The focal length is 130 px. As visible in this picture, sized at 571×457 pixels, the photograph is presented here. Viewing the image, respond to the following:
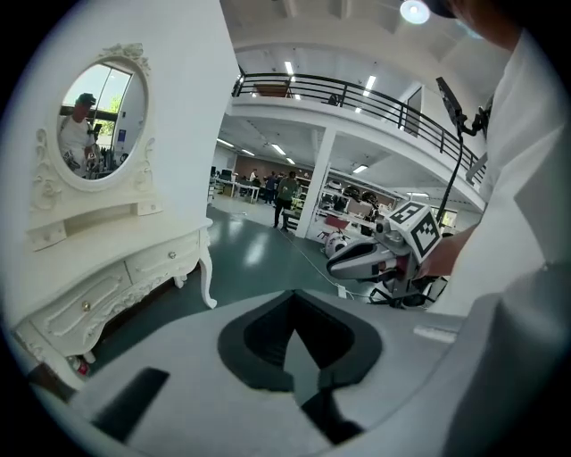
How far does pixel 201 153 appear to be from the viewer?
0.950 m

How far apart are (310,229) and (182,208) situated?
2.783 meters

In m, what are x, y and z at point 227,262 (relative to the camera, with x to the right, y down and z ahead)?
(-0.810, 0.457, 1.653)

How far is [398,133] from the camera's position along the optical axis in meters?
2.071

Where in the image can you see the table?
(107, 286)

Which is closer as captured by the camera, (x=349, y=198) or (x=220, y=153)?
(x=349, y=198)

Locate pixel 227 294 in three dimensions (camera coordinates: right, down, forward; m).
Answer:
(-0.602, 0.656, 1.194)

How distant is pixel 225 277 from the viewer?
4.613ft

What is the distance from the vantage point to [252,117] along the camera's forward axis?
264.8 centimetres

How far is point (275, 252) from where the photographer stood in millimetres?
2282

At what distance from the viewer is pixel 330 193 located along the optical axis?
2924 mm

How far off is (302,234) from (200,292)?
250.3cm

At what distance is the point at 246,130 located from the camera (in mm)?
3776

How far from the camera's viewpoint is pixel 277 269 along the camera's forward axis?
183.9 centimetres

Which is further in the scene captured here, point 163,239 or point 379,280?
point 163,239

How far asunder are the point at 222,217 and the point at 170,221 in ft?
9.093

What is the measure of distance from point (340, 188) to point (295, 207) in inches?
52.44

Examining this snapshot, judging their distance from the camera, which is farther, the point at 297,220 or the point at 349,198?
the point at 297,220
